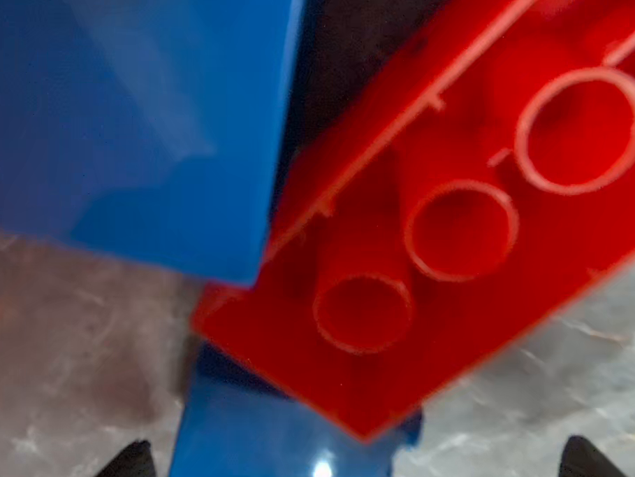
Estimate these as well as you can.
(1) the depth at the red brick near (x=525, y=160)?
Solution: 47 millimetres.
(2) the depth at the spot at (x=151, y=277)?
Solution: 90 millimetres.
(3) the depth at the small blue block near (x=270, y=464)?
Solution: 90 millimetres.
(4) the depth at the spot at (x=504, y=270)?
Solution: 59 millimetres.
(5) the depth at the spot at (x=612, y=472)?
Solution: 81 millimetres.
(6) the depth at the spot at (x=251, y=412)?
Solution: 84 millimetres.
